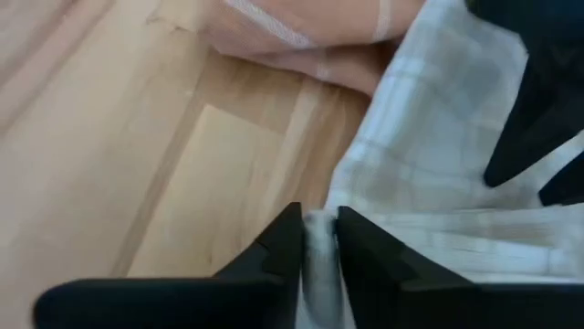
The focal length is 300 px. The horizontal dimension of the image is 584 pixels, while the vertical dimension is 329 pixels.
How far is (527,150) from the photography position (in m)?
0.142

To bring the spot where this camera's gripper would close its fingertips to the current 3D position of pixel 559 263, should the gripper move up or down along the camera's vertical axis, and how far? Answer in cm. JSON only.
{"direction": "down", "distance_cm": 3.2}

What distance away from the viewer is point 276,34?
147 mm

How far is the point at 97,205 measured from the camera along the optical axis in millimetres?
120

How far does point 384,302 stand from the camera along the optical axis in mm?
65

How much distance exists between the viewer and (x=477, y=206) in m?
0.158

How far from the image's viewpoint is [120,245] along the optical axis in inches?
4.69

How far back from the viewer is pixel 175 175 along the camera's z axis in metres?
0.131

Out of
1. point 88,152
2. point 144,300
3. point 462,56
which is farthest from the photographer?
point 462,56

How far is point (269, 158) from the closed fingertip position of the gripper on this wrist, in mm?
50

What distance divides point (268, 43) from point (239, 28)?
1.6 cm

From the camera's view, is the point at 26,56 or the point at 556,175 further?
the point at 556,175

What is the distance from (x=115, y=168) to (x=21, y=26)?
0.256 ft

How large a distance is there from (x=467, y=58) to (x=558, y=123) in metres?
0.055

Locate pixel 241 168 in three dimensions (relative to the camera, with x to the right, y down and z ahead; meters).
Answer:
(-0.024, 0.001, 0.141)

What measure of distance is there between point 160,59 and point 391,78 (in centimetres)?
11.6

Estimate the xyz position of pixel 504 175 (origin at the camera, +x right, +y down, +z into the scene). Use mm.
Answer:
(112, 5, 155)

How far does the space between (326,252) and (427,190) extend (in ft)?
0.281

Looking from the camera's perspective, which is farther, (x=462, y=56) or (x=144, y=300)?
(x=462, y=56)

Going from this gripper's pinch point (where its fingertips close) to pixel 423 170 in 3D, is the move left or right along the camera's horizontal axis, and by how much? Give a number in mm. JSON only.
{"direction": "right", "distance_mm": 58}

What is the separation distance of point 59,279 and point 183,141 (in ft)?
0.232

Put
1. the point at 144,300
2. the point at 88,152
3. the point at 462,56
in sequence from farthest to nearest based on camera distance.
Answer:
1. the point at 462,56
2. the point at 88,152
3. the point at 144,300

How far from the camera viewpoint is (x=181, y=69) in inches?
5.77

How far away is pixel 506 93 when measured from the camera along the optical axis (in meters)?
0.170

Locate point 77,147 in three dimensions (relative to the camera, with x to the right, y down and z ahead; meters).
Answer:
(-0.091, -0.008, 0.124)

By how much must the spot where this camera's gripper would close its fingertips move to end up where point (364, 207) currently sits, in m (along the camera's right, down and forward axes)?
(0.024, 0.001, 0.030)
